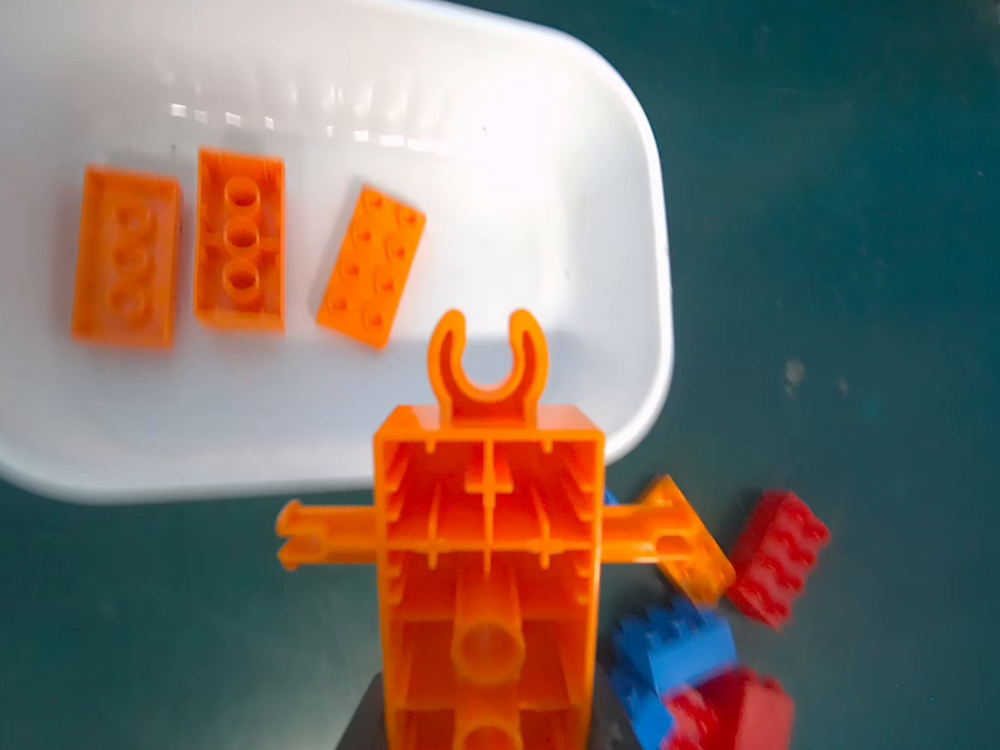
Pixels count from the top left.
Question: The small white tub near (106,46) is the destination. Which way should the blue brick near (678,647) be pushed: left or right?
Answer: left

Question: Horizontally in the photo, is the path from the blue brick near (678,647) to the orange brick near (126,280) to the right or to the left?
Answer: left

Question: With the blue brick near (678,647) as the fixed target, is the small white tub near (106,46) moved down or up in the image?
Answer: down

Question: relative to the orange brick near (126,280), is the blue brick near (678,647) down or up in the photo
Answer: down

